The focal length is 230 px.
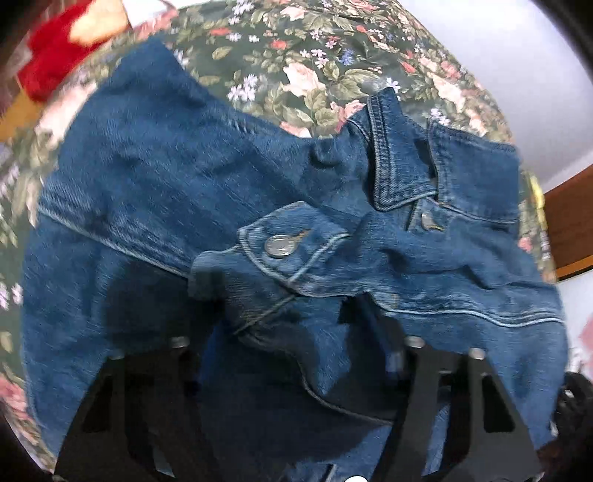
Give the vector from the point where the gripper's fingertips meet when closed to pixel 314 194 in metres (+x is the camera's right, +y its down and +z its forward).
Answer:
(0.012, -0.064, 0.018)

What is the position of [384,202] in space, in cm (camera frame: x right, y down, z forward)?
(6.5, -2.7, 15.9)

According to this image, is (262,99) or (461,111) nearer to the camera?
(262,99)

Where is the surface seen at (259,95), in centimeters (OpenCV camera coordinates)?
(-3.0, -11.5, 15.5)

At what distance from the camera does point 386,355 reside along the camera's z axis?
0.233ft

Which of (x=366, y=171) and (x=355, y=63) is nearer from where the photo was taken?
(x=366, y=171)

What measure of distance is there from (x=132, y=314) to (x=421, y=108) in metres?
0.288

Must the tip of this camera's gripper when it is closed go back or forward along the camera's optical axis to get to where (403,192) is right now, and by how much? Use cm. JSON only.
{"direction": "forward", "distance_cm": 2.4}

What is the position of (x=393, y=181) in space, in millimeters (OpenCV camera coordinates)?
(70, -43, 153)

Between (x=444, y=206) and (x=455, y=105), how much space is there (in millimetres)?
143

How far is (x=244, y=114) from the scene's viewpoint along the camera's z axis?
0.469ft

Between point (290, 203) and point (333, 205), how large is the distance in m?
0.034

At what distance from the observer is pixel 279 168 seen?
13.4 cm

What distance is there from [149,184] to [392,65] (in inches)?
10.21

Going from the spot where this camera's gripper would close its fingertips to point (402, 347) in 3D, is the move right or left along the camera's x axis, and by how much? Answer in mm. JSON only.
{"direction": "right", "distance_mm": 40}

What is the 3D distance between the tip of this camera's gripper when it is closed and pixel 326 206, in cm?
6.4

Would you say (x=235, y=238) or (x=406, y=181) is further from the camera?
(x=406, y=181)

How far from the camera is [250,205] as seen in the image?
0.126m

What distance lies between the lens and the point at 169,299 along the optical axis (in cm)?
9.3

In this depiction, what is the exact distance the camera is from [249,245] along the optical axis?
0.383ft

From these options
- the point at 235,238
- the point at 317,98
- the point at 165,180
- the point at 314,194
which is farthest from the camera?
the point at 317,98

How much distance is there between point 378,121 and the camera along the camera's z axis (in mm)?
148

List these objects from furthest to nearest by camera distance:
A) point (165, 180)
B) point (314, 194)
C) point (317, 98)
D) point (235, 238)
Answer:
1. point (317, 98)
2. point (314, 194)
3. point (235, 238)
4. point (165, 180)

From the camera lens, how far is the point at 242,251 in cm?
11.4

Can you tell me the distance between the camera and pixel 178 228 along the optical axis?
0.101 meters

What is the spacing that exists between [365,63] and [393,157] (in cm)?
13.0

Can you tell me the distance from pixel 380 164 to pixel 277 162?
7.4 centimetres
